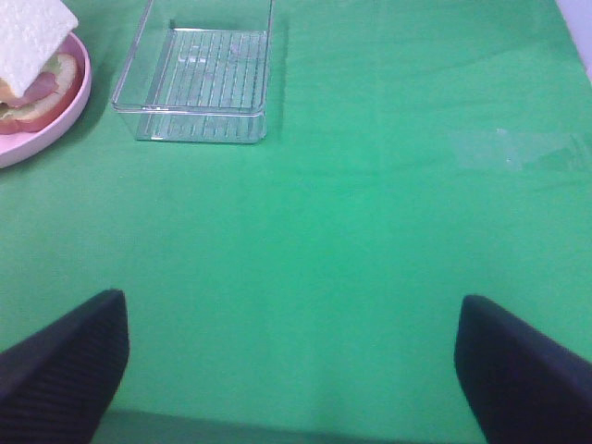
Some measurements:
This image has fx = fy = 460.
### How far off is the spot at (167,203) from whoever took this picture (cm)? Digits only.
39.3

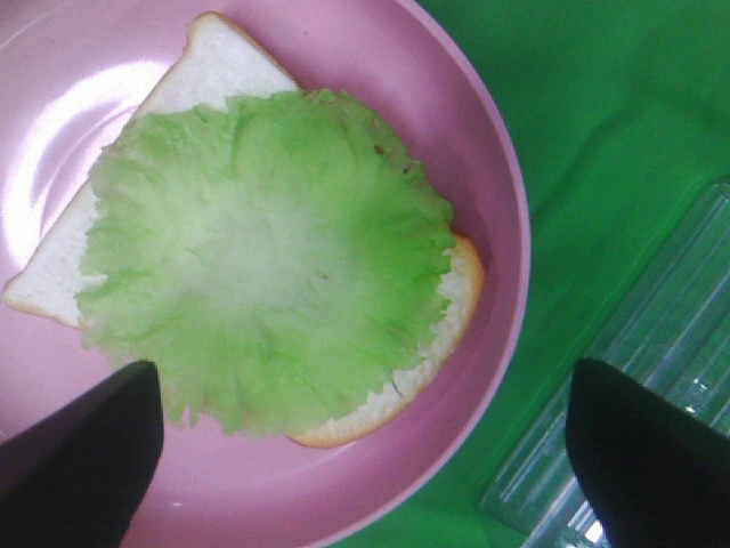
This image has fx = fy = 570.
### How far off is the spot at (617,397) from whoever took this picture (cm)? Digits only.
10.3

